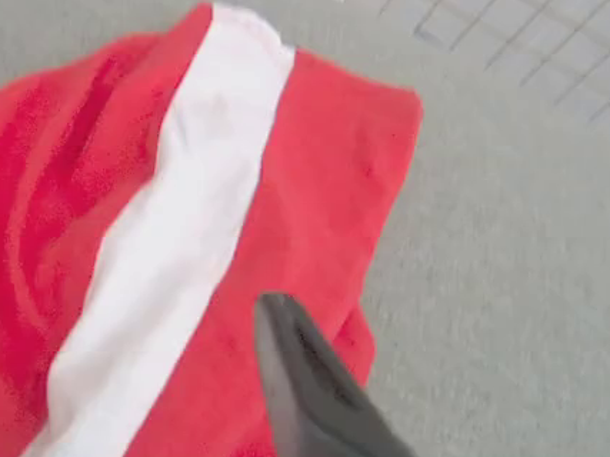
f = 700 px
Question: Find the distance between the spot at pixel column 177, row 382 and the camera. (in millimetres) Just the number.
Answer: 159

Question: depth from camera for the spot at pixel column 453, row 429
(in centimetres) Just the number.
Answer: 25.7

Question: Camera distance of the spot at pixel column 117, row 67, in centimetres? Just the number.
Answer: 25.0

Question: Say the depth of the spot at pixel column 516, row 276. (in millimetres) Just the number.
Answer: 317

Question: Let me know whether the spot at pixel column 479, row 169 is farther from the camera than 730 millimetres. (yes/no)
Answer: no

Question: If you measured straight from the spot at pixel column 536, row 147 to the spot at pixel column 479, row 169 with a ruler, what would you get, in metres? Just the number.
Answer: 0.050

